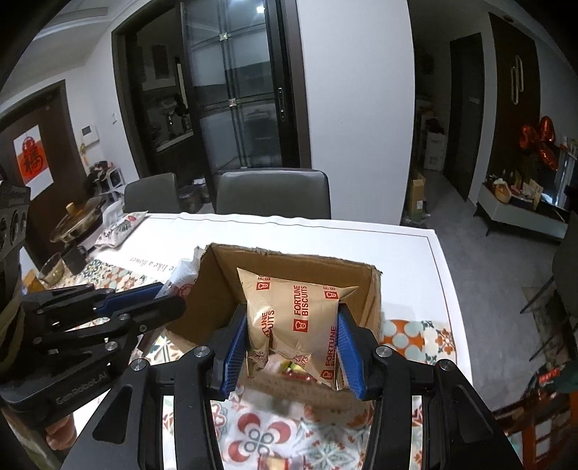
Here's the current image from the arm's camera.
Q: I want the one farther from the camera, the snack bag at (x=120, y=227) or point (x=263, y=110).
a: point (x=263, y=110)
b: the snack bag at (x=120, y=227)
A: a: point (x=263, y=110)
Q: hey which is further back, point (x=356, y=159) or point (x=193, y=205)
a: point (x=356, y=159)
b: point (x=193, y=205)
A: b: point (x=193, y=205)
Q: Can you tell how far point (x=340, y=343) is from the camera?
a: 4.6 centimeters
b: 9.6 centimeters
A: b: 9.6 centimeters
Q: Depth difference? point (x=383, y=146) vs. point (x=288, y=384).
a: 91.7 centimeters
b: 171.0 centimeters
c: 319.1 centimeters
A: a: 91.7 centimeters
